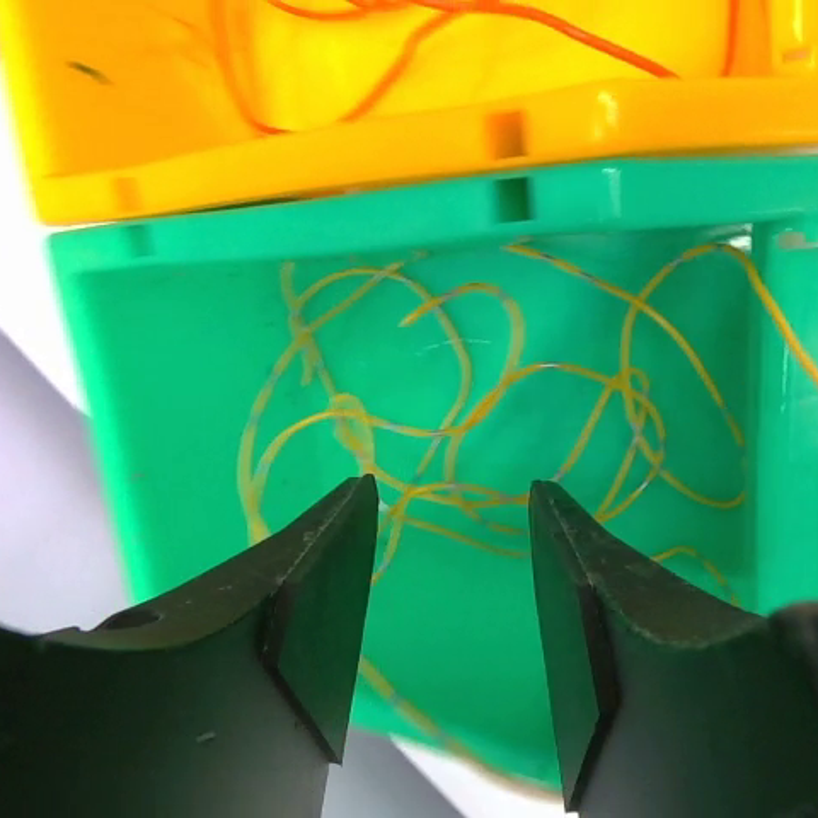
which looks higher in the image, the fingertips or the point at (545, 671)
the fingertips

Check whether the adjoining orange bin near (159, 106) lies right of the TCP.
no

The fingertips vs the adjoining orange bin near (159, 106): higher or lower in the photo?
lower

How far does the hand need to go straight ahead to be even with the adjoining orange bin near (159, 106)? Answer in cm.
around 8.9 centimeters

